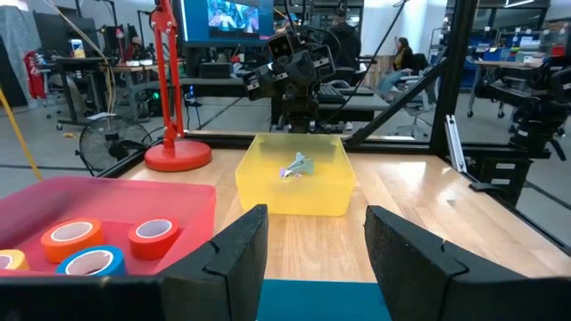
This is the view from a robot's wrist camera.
how much to move the arm left or right and up or down so it lines up with the blue tape roll at 98,261
Give it in cm. No need to be exact. Don't use digits.
Answer:
Twenty-two centimetres left and sixteen centimetres down
How far left or right, up or down, and forward or back must the fingertips move to reach the yellow tape roll at 14,257? Give it in cm. No need to be exact. Don't use digits.
Answer:
Thirty-one centimetres left, fifteen centimetres down and sixteen centimetres forward
Measure the sideways offset of the orange tape roll at 74,235 from the jaws. Give it in cm. No need to be exact. Don't use digits.
Answer:
Twenty-eight centimetres left
Give the along-axis distance from the fingertip plane to the blue tape roll at 98,261. Give it in cm. No need to be exact. Don't use digits.
Answer:
Sixteen centimetres
In the wrist camera's image, what's the vertical gap between the orange tape roll at 74,235 and the gripper's pointing direction? Give it in cm. No need to be exact. Don't use digits.
Answer:
Fifteen centimetres down
How far in the gripper's pointing direction does the orange tape roll at 74,235 lie beyond the fingertips? Give it in cm. No need to be exact. Don't use digits.
Answer:
Twenty-one centimetres
